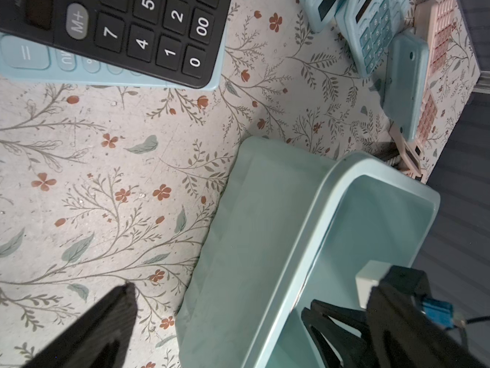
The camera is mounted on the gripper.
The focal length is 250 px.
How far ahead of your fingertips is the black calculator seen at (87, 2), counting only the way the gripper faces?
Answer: The black calculator seen at (87, 2): 9.6 cm.
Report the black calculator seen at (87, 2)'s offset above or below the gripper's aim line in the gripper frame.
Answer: Move 9.8 cm up.
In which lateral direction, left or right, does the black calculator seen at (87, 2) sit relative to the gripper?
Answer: The answer is left.
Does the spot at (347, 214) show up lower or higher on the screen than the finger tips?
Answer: The spot at (347, 214) is higher in the image.
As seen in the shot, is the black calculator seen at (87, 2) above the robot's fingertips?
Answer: Yes.
